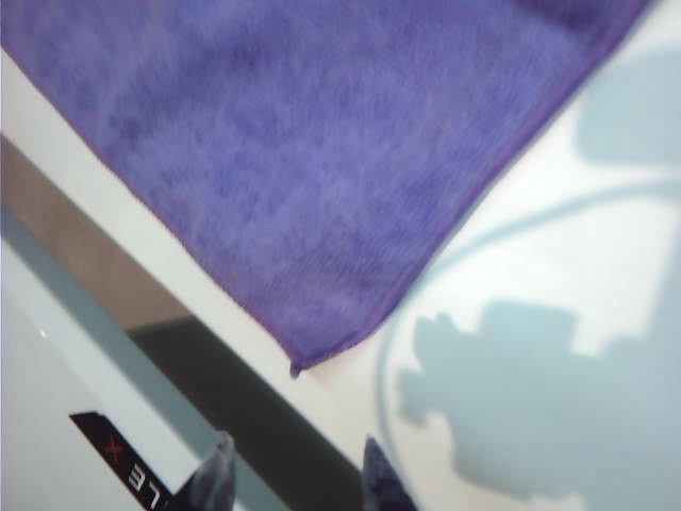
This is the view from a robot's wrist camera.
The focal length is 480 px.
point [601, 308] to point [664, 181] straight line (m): 0.037
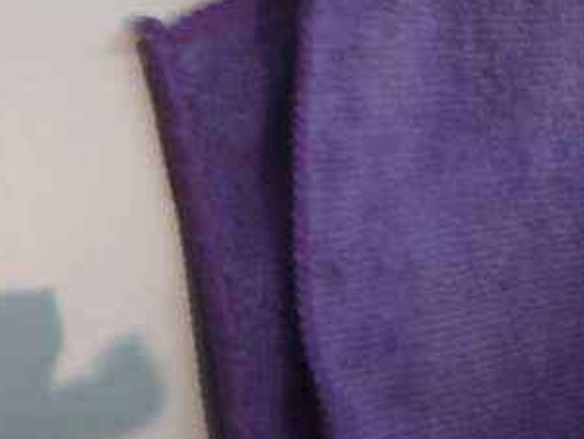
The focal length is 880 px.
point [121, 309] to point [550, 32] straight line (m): 0.125
